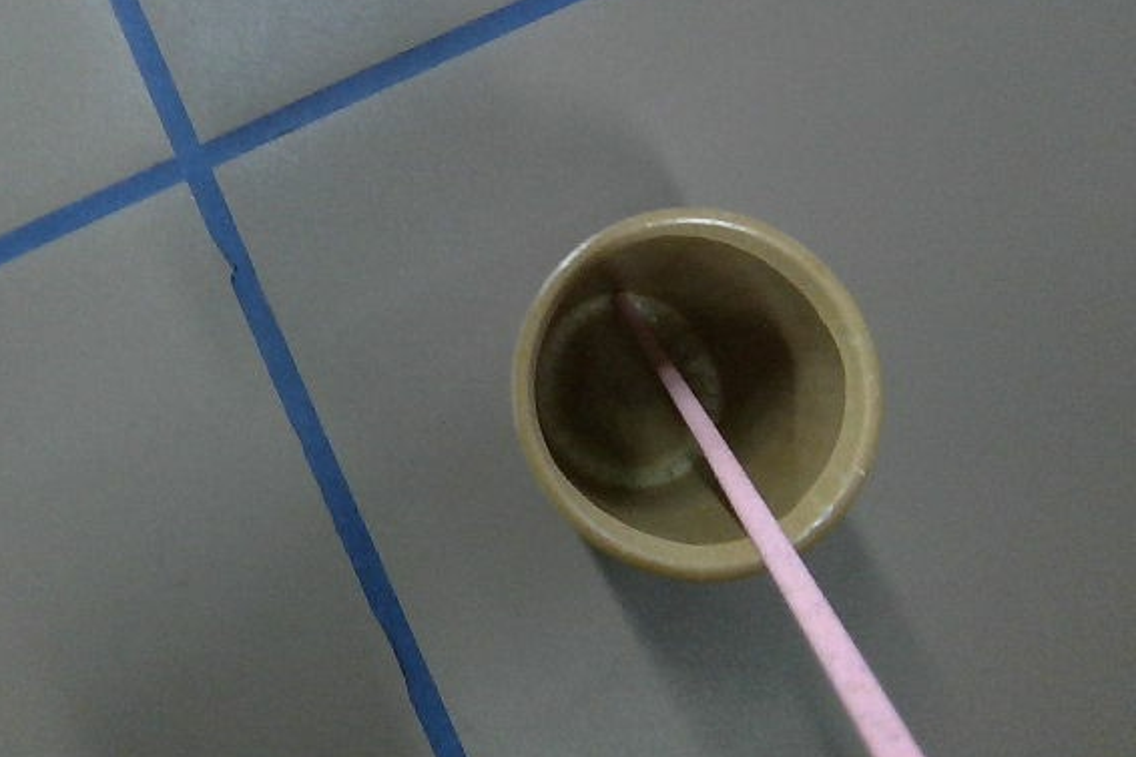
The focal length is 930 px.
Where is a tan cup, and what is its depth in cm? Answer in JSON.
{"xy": [651, 490], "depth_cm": 29.5}
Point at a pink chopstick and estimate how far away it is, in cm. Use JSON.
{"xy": [892, 747], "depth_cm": 16.5}
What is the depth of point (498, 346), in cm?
33.3
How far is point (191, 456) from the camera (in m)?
0.33
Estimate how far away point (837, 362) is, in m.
0.23
